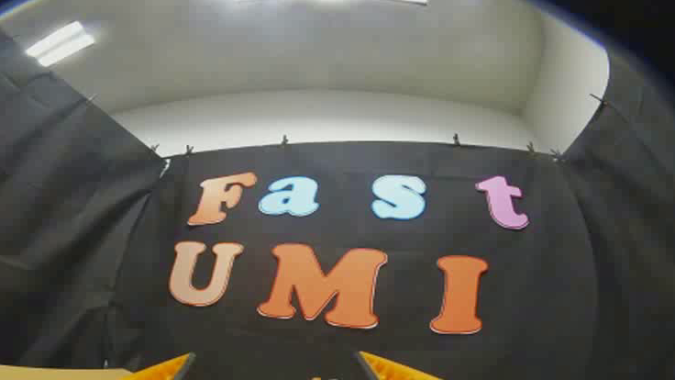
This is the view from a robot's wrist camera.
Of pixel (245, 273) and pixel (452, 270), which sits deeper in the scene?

pixel (245, 273)

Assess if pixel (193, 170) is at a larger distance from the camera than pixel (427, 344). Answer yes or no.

yes

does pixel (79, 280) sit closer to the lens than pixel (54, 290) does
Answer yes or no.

no

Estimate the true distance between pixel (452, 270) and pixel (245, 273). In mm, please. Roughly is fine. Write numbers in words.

seven hundred eight millimetres

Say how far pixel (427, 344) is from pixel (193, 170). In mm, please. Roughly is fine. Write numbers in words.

one thousand three hundred fifty-one millimetres

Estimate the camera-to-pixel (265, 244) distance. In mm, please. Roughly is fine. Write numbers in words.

one thousand fifty-one millimetres

